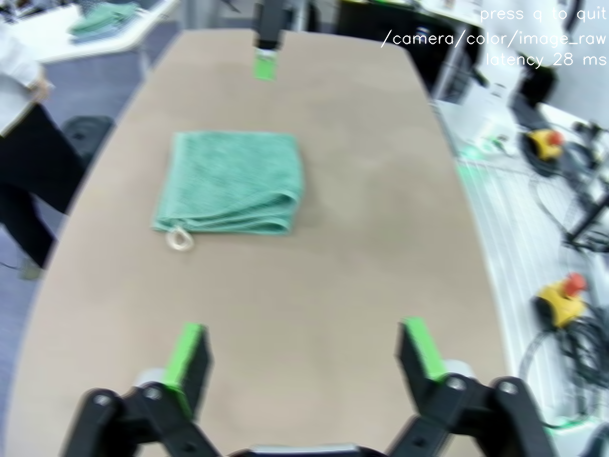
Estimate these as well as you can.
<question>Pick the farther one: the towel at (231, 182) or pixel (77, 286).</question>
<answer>The towel at (231, 182)</answer>
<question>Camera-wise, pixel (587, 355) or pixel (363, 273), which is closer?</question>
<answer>Pixel (363, 273)</answer>
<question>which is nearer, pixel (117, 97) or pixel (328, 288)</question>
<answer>Pixel (328, 288)</answer>
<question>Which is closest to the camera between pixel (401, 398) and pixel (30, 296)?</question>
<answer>Pixel (401, 398)</answer>
